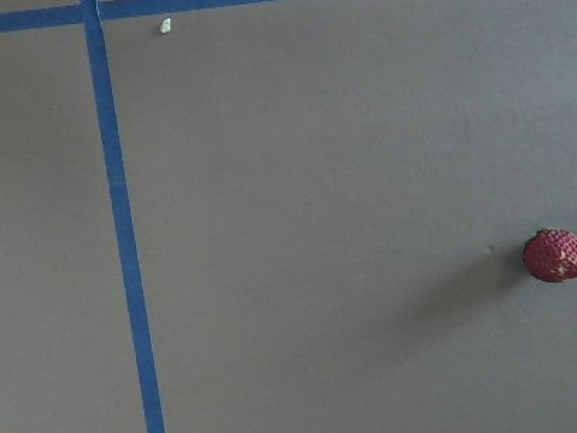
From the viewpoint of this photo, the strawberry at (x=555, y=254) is 359 millimeters away.
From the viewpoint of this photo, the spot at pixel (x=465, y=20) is 382 millimeters away.
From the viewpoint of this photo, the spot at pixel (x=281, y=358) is 374 millimeters away.
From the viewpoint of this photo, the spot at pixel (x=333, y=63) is 374 millimeters away.
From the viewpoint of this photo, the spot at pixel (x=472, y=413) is 387 millimeters away.
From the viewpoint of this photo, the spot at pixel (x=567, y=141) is 390 millimeters away.
